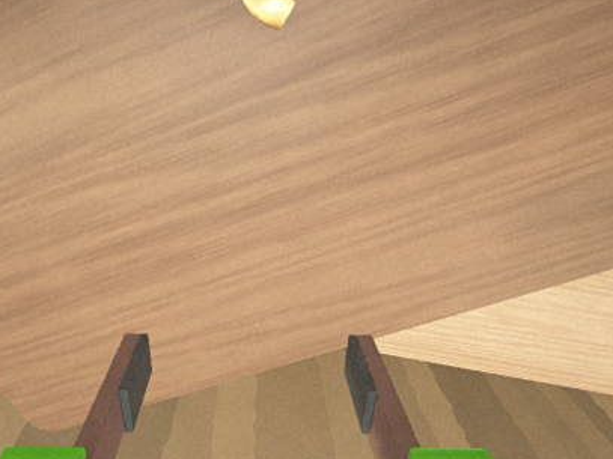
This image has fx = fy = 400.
finger alignment to the surface at [113, 124]: 5.7 centimetres to the left and 5.1 centimetres up
finger alignment to the surface at [612, 27]: 14.0 centimetres to the right and 8.7 centimetres up
the surface at [113, 124] approach depth from the jaw tips: 8.2 centimetres
